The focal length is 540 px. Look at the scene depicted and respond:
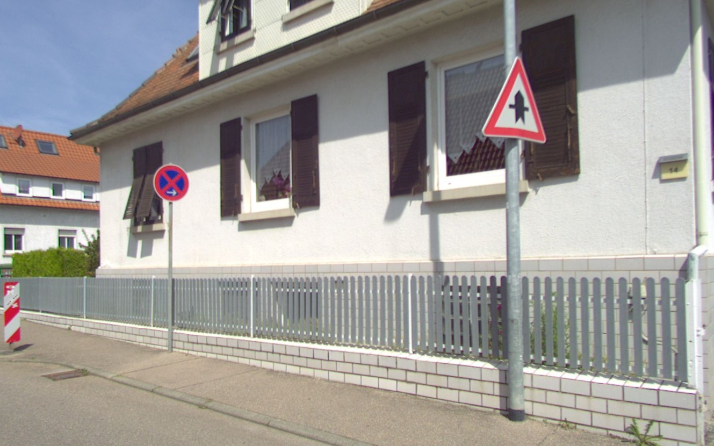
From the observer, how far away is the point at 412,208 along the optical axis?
7213 mm

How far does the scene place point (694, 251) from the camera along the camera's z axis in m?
5.46

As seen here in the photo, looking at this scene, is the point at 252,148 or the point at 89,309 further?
the point at 89,309

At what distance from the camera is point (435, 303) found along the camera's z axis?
19.3 feet

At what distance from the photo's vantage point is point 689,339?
14.8 feet

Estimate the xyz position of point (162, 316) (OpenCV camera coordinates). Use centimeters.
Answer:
(-331, 154, 874)

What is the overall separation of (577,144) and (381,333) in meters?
3.24

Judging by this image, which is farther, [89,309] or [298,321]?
[89,309]

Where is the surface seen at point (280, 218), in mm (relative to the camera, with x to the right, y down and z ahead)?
(-1244, -63, 8620)

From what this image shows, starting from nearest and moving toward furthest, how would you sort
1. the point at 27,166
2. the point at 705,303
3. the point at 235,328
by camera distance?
1. the point at 705,303
2. the point at 235,328
3. the point at 27,166

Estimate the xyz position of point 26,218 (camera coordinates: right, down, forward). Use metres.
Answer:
(-18.15, -0.28, 27.55)

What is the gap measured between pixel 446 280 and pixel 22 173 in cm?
2913

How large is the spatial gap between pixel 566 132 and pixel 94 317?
9.07 metres

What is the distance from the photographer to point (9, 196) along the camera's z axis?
27127 mm

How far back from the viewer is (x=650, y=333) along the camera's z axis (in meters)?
5.50

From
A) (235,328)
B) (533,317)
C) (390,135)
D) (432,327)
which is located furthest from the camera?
(235,328)

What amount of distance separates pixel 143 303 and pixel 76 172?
2588 cm

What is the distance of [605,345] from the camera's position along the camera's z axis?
15.9 ft

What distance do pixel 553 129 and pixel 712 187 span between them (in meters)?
1.52

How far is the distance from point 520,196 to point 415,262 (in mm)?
1519

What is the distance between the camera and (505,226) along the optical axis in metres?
6.48

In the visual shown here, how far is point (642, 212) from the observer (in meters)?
5.69
